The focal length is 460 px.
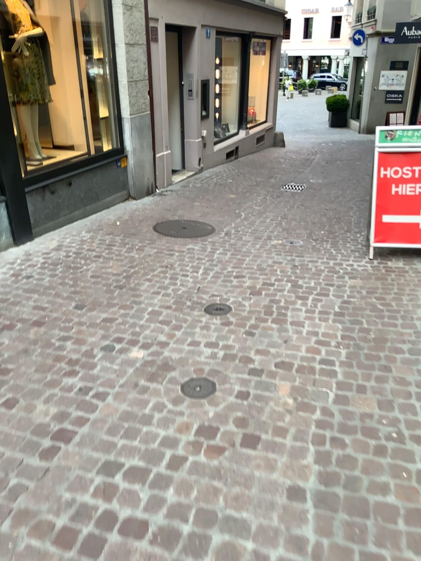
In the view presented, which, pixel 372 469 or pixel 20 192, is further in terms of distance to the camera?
pixel 20 192

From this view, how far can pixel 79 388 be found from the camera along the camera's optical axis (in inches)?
96.7

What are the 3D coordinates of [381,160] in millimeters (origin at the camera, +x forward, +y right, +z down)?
(4285, 1585, -1055)

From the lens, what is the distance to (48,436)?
6.92 ft

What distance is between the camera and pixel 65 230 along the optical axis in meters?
4.91

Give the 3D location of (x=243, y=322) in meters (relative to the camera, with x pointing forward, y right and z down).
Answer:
(3.16, 0.23, 0.32)

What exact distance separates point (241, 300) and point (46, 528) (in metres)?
2.11

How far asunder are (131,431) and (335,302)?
185cm

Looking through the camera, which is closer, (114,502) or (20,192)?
(114,502)

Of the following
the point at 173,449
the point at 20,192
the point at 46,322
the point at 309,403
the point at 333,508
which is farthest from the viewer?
the point at 20,192

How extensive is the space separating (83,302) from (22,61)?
8.54ft

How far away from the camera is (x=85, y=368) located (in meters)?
2.63

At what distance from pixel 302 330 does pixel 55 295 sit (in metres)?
1.85

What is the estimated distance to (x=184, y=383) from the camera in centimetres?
253

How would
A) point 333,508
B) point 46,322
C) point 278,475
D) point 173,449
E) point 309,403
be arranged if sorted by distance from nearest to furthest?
point 333,508 → point 278,475 → point 173,449 → point 309,403 → point 46,322

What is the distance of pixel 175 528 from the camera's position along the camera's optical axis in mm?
1676

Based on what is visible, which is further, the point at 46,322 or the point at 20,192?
the point at 20,192

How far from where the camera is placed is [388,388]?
2.42m

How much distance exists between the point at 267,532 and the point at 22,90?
14.4 feet

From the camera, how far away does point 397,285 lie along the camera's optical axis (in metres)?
3.64

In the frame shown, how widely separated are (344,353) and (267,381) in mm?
547

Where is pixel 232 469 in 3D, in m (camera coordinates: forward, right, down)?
(1.94, 0.10, 0.81)

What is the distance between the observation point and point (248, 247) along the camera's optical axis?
15.1ft
